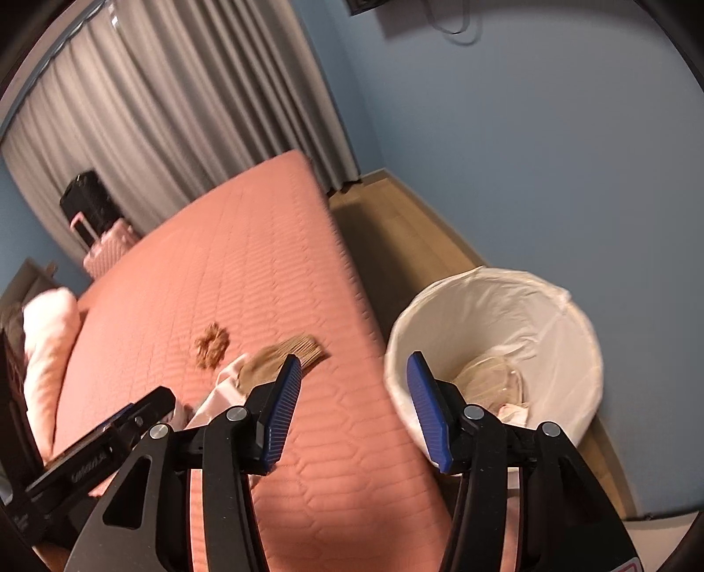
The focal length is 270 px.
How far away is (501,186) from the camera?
62.3cm

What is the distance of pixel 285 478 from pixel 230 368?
6.33 inches

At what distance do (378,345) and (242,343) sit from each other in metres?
0.208

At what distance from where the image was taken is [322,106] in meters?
1.331

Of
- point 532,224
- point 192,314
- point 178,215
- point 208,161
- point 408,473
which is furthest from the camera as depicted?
point 208,161

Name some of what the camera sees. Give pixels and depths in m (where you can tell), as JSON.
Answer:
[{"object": "tan cloth", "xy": [281, 352]}, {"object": "pillow", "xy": [44, 343]}, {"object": "bin", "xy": [497, 334], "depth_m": 0.373}, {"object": "blue wall", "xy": [549, 154], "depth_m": 0.391}, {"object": "pink suitcase", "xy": [108, 240]}]

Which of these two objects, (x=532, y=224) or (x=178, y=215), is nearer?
(x=532, y=224)

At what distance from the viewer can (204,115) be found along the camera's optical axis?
1156 millimetres

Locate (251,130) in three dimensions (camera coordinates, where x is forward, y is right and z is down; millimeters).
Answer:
(1258, -573, -923)

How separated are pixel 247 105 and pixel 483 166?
1.287 m

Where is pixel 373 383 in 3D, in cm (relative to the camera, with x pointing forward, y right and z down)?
(30.0, 2.4, 10.1)

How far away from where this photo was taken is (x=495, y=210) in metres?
0.712

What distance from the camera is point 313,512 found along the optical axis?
0.690ft

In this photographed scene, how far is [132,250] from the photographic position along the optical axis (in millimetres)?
1093

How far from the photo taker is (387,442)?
25.1cm

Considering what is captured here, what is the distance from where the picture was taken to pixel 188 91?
3.305 feet

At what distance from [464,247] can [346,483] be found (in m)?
0.996

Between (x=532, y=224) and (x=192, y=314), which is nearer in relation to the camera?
(x=192, y=314)
